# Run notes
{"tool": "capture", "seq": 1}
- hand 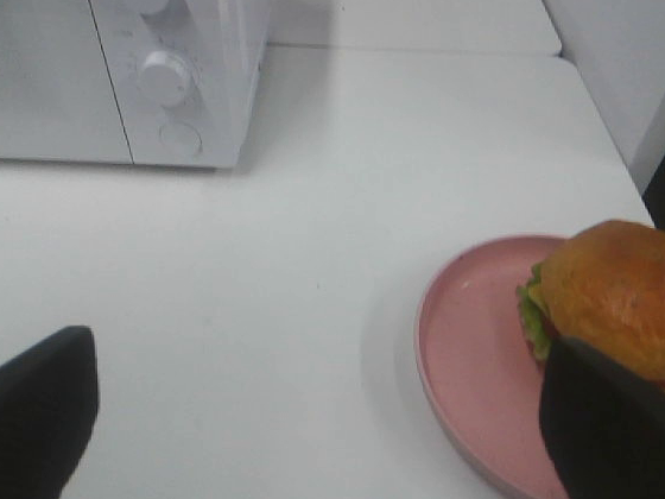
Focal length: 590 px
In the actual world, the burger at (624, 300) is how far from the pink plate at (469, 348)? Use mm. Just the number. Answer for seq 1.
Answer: 111
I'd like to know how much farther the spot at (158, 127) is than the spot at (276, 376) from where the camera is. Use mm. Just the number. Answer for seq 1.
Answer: 77
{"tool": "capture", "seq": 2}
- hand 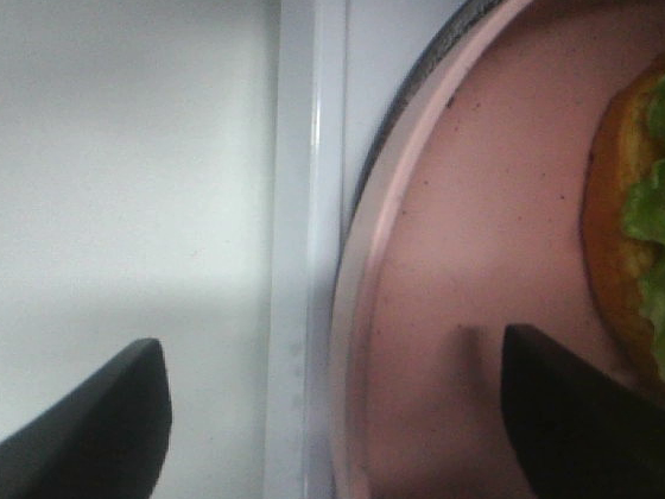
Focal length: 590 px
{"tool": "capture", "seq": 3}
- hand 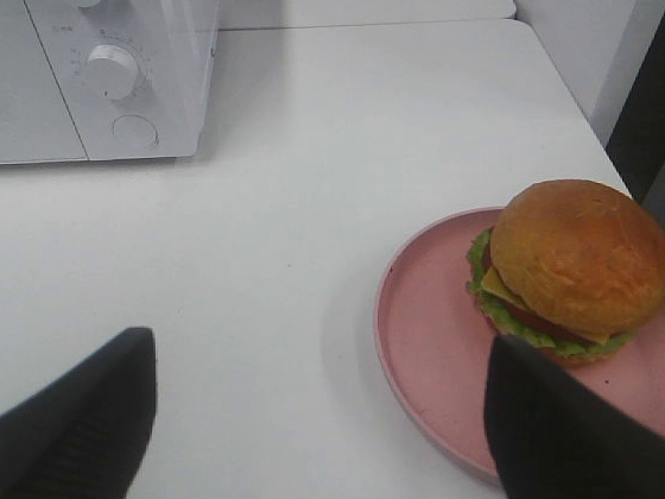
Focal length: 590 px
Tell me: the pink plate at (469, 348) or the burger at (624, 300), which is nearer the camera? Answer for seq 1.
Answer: burger
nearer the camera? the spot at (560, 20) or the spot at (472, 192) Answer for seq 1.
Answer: spot at (472, 192)
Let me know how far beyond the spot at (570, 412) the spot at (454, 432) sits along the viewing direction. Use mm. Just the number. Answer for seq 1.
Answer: 236
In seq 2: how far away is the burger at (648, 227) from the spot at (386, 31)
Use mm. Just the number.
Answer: 77
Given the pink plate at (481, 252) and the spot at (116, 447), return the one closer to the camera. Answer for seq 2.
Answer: spot at (116, 447)
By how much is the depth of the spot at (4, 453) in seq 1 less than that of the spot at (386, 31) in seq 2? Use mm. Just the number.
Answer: 63
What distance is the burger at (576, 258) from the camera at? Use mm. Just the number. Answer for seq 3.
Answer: 338
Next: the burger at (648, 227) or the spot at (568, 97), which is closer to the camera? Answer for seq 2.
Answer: burger at (648, 227)
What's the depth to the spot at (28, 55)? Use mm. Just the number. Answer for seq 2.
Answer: 156
